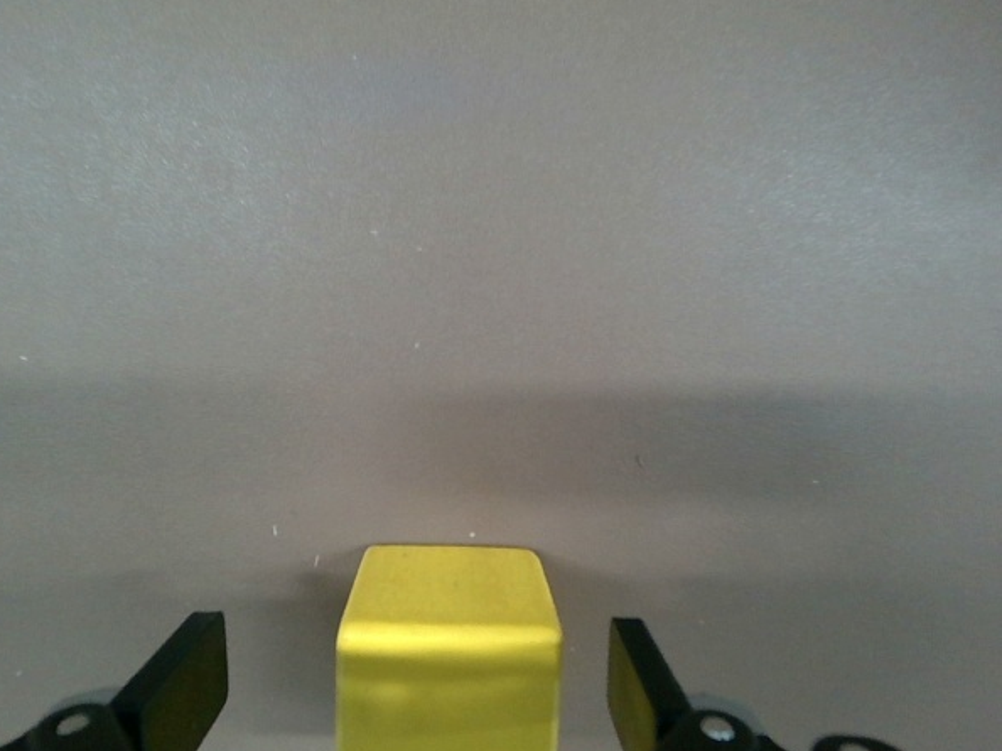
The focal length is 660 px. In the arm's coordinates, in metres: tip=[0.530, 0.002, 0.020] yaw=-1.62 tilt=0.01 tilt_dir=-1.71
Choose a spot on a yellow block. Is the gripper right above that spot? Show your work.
Yellow block: at (449, 633)
Going straight down, the gripper lands at: (423, 633)
Error right in the image: about 0.007 m
Error up in the image: about 0.009 m
Image right, in the arm's axes = (cos(yaw), sin(yaw)) = (cos(-1.62), sin(-1.62)) = (-0.049, -0.999)
Image up, in the arm's axes = (-sin(yaw), cos(yaw)) = (0.999, -0.049)
Move = error right * image right + error up * image up = 0.007 * (-0.049, -0.999) + 0.009 * (0.999, -0.049) = (0.009, -0.007) m
Goal = tip + move = (0.530, 0.002) + (0.009, -0.007) = (0.539, -0.005) m
Distance to move = sqrt(0.009^2 + (-0.007)^2) = 0.011 m
Lined up (within 0.02 m)? 0.011 < 0.02, so yes
